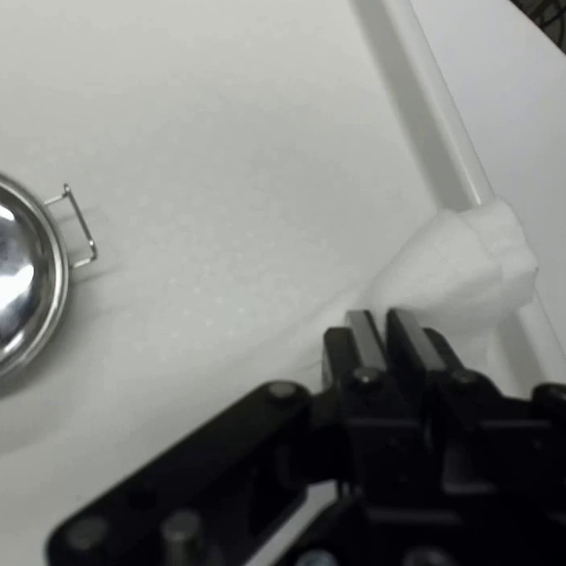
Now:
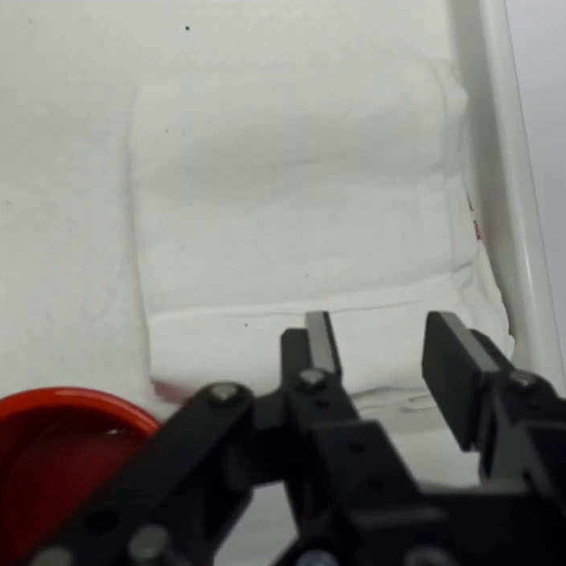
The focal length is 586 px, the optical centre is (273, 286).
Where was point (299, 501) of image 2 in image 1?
on the gripper
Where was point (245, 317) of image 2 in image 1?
out of view
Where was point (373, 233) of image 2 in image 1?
out of view
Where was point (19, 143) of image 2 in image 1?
out of view
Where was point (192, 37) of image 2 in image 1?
hidden
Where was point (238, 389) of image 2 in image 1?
on the gripper
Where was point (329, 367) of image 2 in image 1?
on the gripper
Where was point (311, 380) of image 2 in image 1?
on the gripper
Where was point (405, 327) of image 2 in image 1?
out of view
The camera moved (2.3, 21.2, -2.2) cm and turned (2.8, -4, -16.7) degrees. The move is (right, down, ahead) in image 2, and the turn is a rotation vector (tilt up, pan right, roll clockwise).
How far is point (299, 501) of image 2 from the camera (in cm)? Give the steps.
In image 1: it moves with the camera, so can't triangulate
Depth ≈ 12.2 cm
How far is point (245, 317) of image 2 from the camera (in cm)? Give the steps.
In image 1: out of view, so can't triangulate
Depth ≈ 25.1 cm
